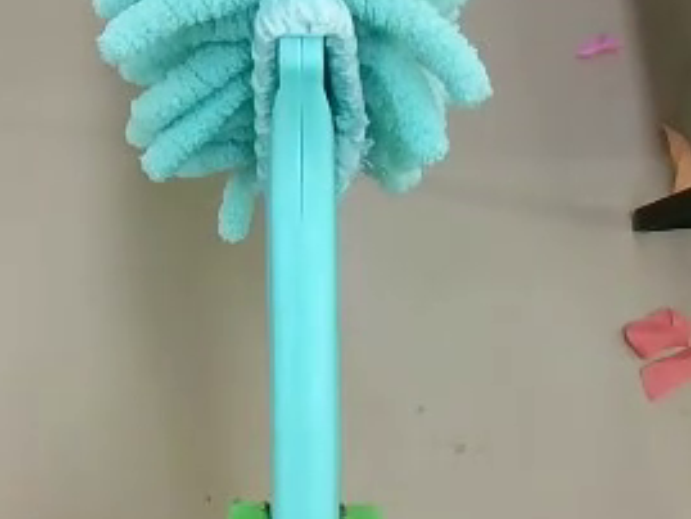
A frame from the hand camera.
**Question:** Camera-to-spot at (571, 507) range? Answer in centimeters. Roughly is fine.
**Answer:** Maybe 43 cm.

**Question:** Kindly provide the distance between the spot at (571, 507) and the spot at (607, 414). Answer in centimeters. Roughly is fine.
**Answer:** Around 5 cm, point to point.

**Question:** Find which of the spot at (237, 432) and the spot at (669, 47) lies farther from the camera.
**Answer:** It would be the spot at (669, 47).

